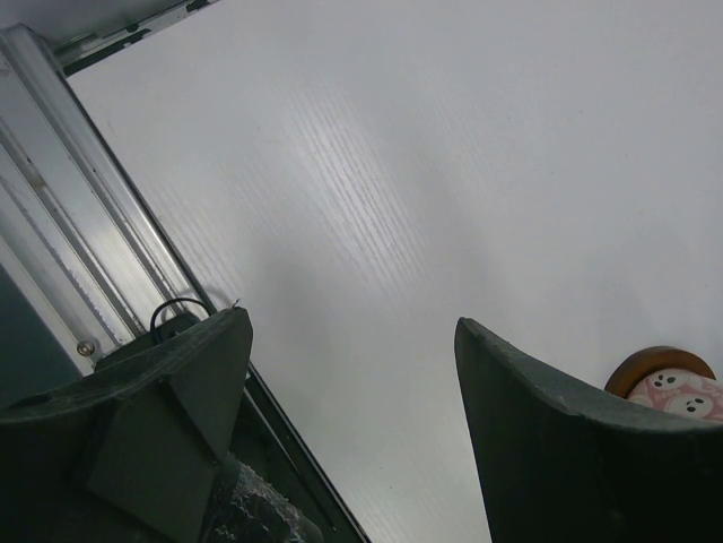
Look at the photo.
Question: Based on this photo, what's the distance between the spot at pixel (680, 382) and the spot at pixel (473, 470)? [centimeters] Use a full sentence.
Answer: In the real scene, the spot at pixel (680, 382) and the spot at pixel (473, 470) are separated by 16.8cm, point to point.

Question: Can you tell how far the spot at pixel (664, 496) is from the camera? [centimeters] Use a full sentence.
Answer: From the lens, the spot at pixel (664, 496) is about 4.9cm away.

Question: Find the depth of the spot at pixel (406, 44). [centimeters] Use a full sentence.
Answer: The distance from the camera to the spot at pixel (406, 44) is 30.0cm.

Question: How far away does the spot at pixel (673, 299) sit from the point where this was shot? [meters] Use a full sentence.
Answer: Looking through the camera, the spot at pixel (673, 299) is about 0.362m away.

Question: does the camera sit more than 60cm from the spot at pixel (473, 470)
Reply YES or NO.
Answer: NO

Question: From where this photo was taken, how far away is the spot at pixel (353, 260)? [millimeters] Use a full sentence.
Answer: In camera coordinates, the spot at pixel (353, 260) has a depth of 310mm.

